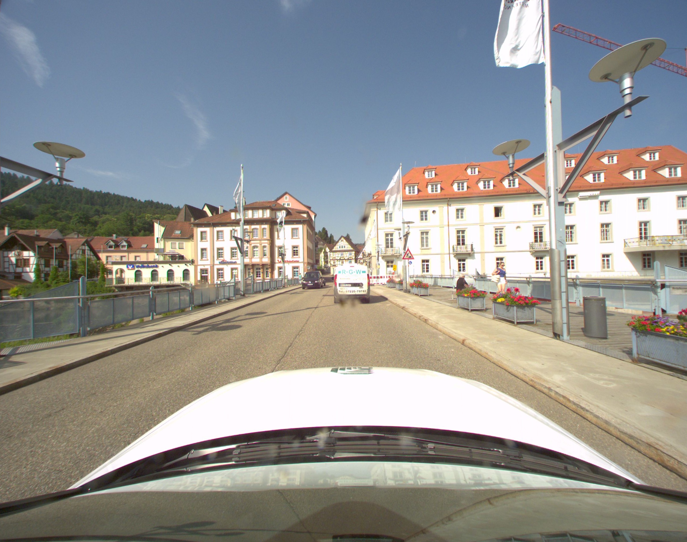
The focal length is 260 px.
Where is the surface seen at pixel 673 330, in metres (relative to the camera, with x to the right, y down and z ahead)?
(4.27, 0.80, 3.37)

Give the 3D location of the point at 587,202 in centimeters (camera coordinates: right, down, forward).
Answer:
(2839, -786, 3050)

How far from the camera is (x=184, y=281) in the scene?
1729 inches

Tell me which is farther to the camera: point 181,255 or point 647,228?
point 181,255

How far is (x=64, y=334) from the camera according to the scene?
6029 millimetres

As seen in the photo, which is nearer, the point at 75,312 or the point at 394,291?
the point at 75,312

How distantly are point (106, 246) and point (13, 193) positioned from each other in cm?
8521

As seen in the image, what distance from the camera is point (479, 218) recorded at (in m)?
32.0

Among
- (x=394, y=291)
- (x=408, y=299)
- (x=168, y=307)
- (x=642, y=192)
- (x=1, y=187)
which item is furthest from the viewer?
(x=642, y=192)

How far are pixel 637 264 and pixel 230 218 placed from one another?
2202 inches

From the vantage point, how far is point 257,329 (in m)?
6.83

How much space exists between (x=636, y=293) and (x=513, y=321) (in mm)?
4178

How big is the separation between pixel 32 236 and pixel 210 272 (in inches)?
1700

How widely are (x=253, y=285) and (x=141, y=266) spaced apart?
3682 cm

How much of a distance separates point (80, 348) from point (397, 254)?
30196mm

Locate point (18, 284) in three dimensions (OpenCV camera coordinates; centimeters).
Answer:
(-5600, 247, 4371)

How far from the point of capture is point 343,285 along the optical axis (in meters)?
12.2

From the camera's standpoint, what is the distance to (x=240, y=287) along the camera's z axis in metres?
17.9

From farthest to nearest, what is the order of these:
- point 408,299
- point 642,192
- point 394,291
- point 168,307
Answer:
point 642,192 > point 394,291 > point 408,299 > point 168,307

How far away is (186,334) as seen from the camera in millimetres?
6629

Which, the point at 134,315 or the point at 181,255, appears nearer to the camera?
the point at 134,315

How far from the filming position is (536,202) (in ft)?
102

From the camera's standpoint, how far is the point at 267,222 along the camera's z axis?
140 feet
